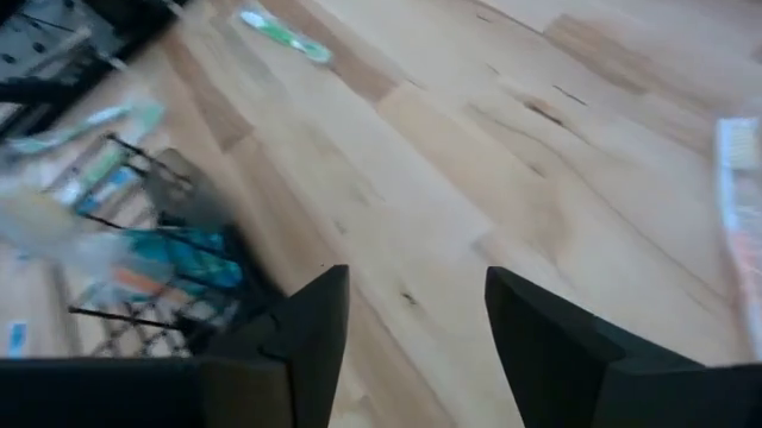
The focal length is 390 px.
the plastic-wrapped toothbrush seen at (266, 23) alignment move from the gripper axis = 5.5in to the left, 4.2in up
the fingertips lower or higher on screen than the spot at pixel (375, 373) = higher
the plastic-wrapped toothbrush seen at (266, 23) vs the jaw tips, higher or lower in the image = higher
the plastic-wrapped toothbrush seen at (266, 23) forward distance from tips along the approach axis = 15.1in
